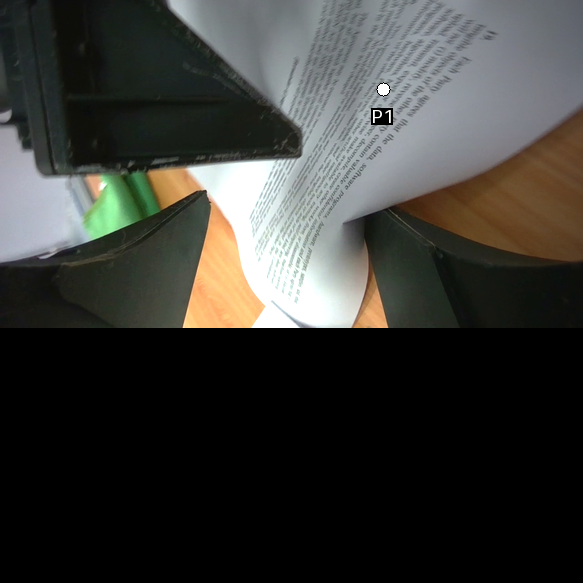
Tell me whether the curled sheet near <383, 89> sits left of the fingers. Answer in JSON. {"result": false}
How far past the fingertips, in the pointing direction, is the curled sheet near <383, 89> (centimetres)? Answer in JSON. {"result_cm": 3}
